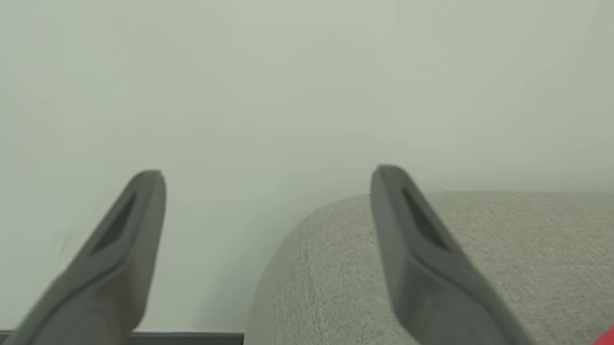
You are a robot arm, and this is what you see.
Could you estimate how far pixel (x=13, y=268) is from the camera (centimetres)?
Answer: approx. 54.1 cm
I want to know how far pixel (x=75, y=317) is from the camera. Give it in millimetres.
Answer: approx. 69 mm
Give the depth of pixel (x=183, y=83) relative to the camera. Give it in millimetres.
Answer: approx. 448 mm
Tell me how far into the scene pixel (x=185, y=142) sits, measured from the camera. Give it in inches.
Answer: approx. 18.9 in
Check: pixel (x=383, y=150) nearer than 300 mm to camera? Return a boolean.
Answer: false
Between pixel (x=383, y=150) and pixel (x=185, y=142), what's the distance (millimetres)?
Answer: approx. 187 mm
